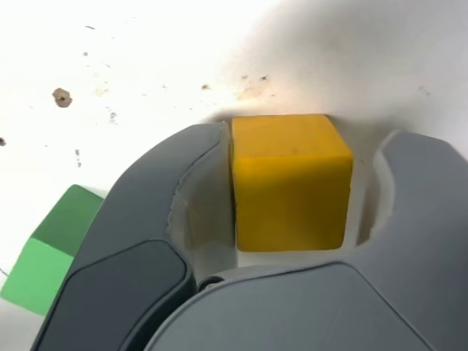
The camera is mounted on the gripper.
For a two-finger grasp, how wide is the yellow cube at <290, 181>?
3.8 cm
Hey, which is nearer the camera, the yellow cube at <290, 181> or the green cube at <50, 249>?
the yellow cube
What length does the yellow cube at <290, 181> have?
5.4 cm
